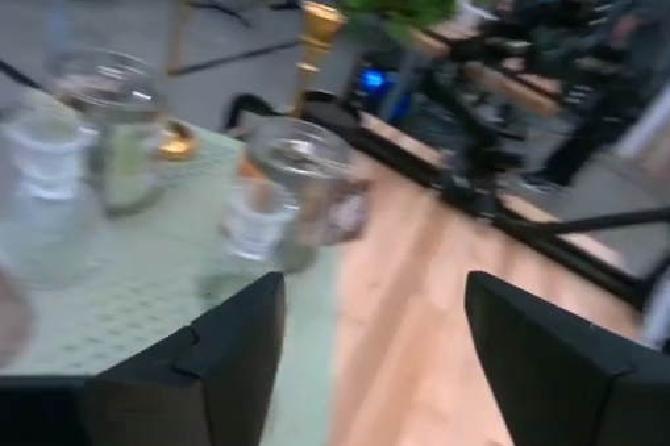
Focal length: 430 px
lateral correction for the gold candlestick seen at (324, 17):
0.023 m to the left
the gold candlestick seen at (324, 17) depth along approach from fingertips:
0.251 m
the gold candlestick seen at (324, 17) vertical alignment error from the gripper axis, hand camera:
0.088 m up
